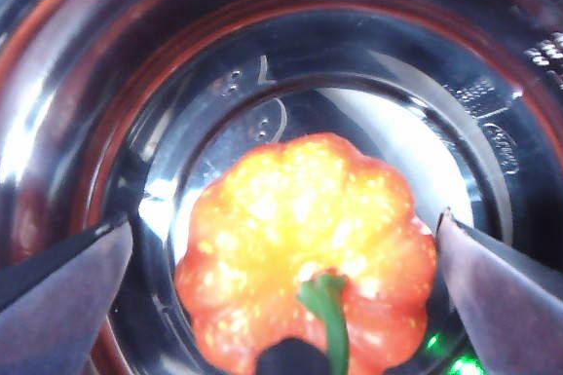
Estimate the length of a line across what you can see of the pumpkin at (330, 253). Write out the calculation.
Real span ≈ 6.9 cm
Endpoints: (185, 253), (435, 253)
Apparent span = 435 - 185 = 250 px
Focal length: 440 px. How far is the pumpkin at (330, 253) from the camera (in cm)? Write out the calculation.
Depth = focal length * real span / apparent span = 440 * 6.9 / 250 = 12.1 cm
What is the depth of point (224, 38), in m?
0.16
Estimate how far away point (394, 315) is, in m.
0.11
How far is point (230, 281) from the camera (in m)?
0.12
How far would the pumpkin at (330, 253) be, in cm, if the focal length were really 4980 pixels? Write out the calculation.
Depth = focal length * real span / apparent span = 4980 * 6.9 / 250 = 137.4 cm
